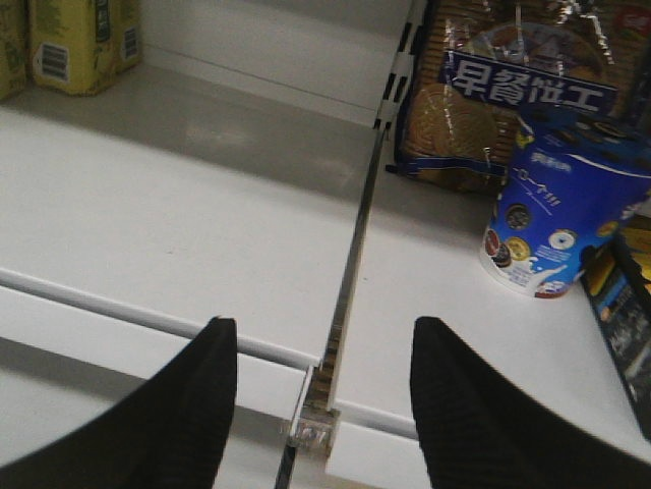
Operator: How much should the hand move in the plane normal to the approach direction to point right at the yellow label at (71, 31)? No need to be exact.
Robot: Left 21cm, then up 7cm
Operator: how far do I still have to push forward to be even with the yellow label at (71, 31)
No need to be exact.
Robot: Approximately 34cm
